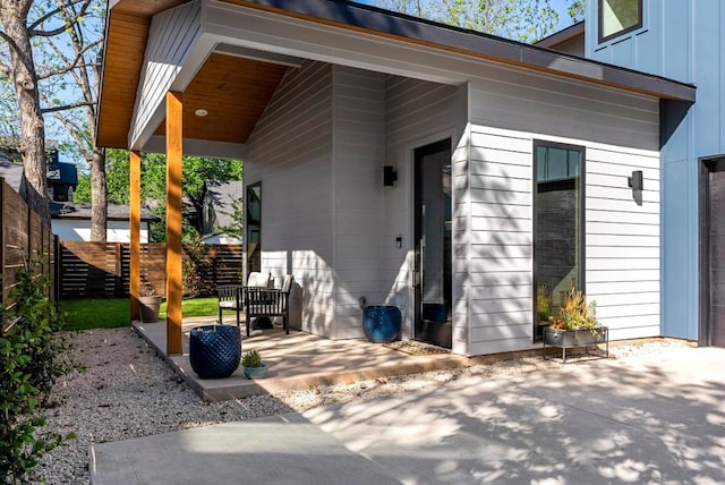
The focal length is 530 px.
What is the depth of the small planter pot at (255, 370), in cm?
429.3
